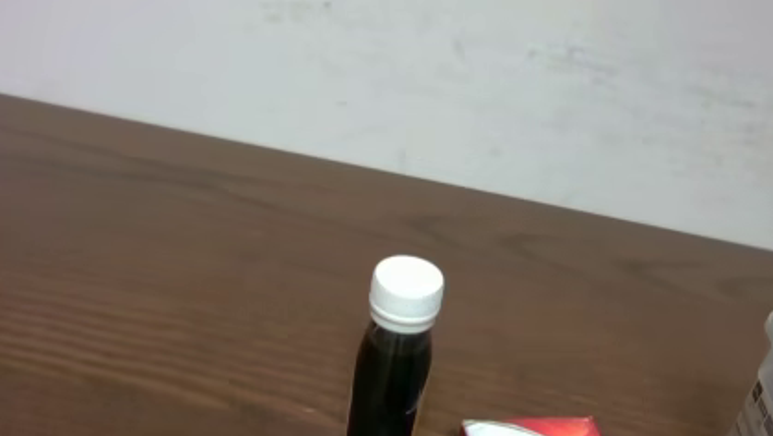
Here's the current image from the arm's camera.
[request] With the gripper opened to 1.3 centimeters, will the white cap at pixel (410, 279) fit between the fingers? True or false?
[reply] False
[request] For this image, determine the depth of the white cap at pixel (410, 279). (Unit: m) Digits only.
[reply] 0.239
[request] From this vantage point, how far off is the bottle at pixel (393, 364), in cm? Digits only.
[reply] 25.0
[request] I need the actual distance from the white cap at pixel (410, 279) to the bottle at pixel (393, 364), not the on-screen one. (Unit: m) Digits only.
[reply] 0.038
